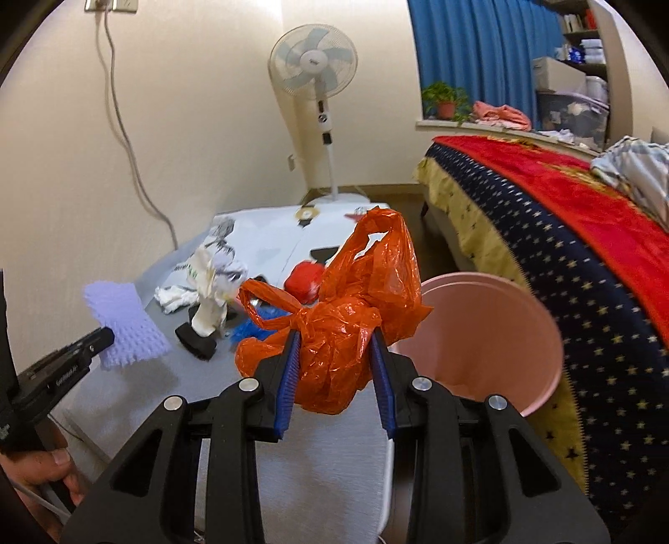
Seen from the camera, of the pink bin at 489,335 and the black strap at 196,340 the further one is the pink bin.
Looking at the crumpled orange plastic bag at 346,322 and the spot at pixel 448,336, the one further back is the spot at pixel 448,336.
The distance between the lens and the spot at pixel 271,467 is 183 mm.
